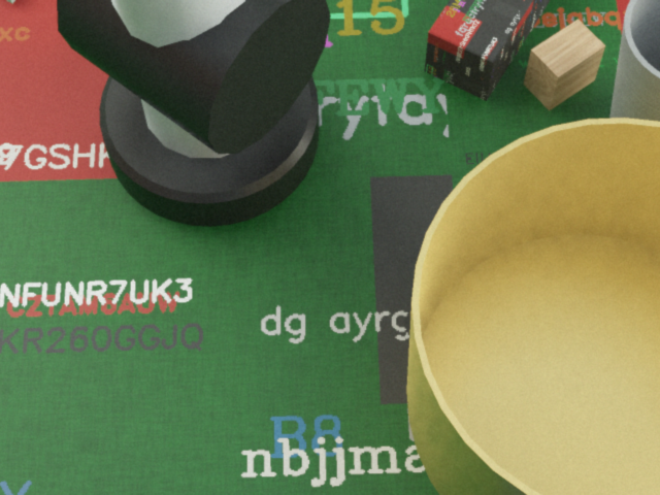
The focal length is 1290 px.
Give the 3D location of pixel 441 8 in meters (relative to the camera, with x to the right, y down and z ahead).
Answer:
(0.068, -0.146, 0.788)

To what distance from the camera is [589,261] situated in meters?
0.707

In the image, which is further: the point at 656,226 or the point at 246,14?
the point at 656,226

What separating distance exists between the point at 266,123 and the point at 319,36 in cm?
5.2

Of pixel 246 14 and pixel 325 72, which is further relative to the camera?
pixel 325 72

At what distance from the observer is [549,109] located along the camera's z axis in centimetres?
75.4

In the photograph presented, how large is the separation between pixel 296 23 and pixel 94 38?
3.92 inches

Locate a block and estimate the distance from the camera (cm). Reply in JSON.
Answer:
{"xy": [563, 64], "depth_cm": 72.8}

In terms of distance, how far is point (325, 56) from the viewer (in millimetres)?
773

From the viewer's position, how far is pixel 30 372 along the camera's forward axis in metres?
0.685

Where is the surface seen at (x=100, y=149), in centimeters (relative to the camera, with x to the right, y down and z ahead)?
(-13.2, -5.7, 74.6)

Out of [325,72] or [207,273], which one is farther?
[325,72]

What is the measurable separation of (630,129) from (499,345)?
13.8cm

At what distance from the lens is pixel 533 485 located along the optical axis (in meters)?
0.651

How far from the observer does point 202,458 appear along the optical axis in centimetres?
66.3

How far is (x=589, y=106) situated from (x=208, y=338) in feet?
0.858

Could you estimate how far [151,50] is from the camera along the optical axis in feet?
2.009

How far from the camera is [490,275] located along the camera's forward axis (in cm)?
70.3
